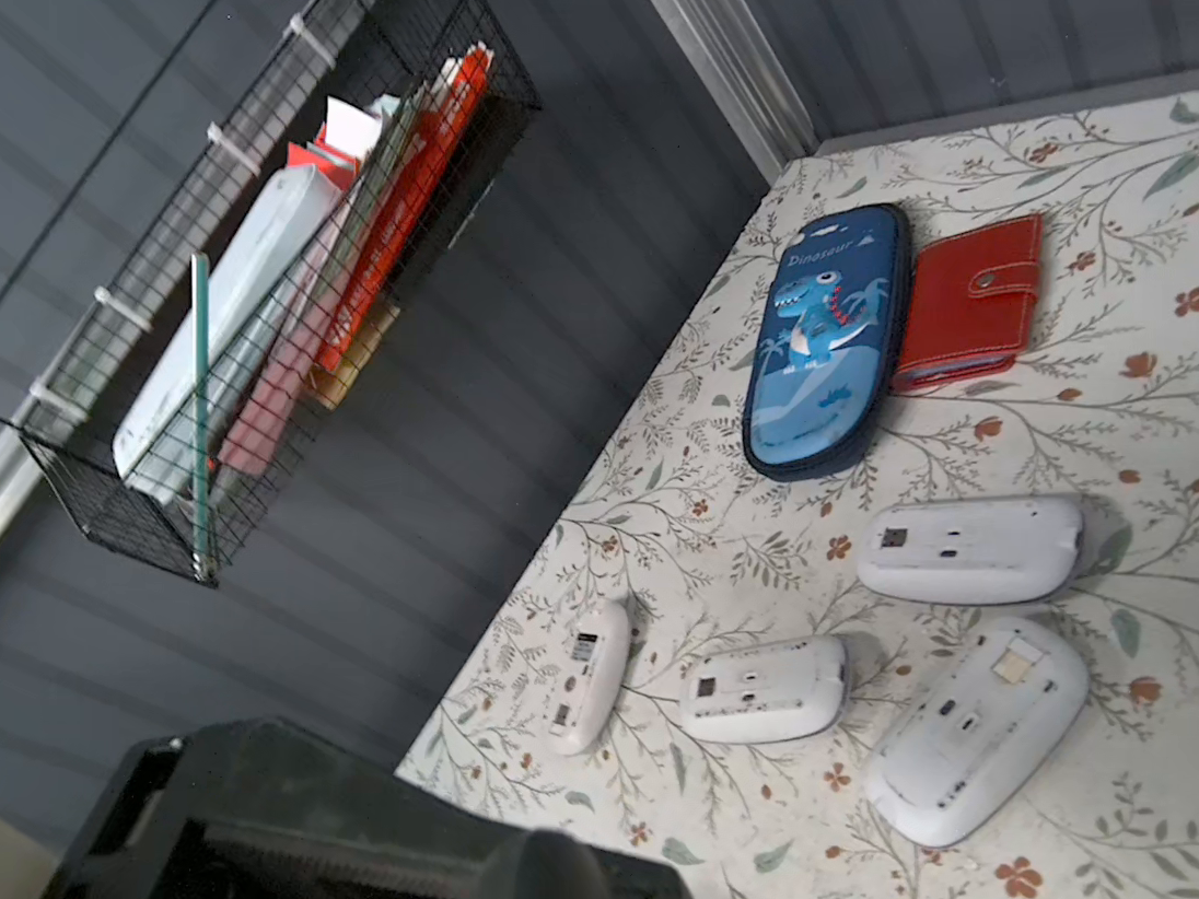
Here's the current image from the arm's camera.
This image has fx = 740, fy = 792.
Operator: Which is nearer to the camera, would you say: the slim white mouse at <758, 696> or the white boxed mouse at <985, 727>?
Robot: The white boxed mouse
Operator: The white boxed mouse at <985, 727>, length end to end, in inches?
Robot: About 4.3 inches
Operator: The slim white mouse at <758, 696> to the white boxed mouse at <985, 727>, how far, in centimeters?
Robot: About 12.1 centimeters
